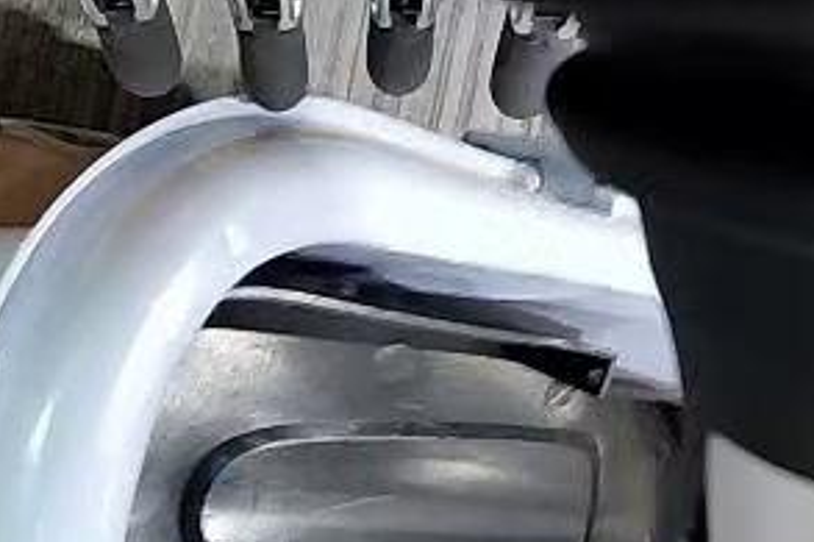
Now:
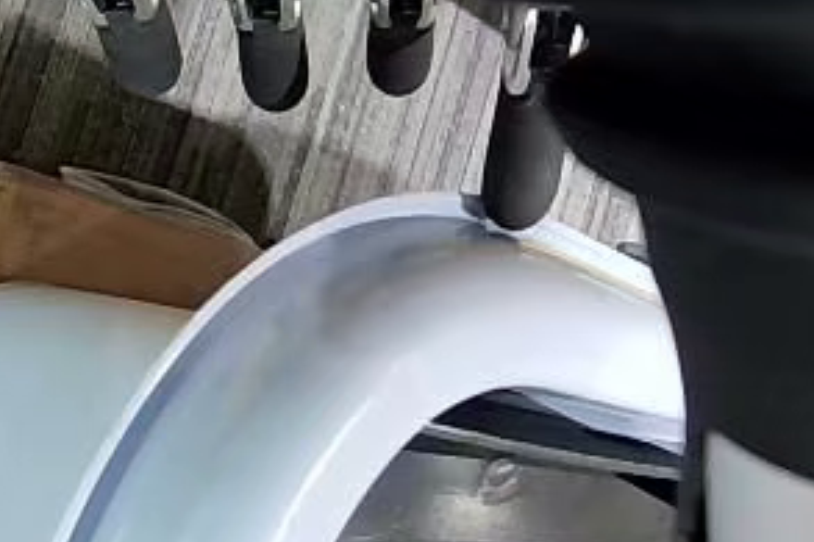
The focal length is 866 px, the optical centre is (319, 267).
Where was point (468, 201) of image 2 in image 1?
moved
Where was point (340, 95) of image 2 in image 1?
hidden
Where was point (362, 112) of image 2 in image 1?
hidden
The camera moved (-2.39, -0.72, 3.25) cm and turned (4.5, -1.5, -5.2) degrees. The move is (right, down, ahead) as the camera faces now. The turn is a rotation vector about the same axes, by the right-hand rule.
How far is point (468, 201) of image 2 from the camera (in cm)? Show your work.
Match in image 1: it moved, so can't triangulate
Depth by eye ≈ 13.8 cm
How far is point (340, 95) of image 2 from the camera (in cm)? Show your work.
Match in image 1: hidden, so can't triangulate
Depth by eye ≈ 68.8 cm
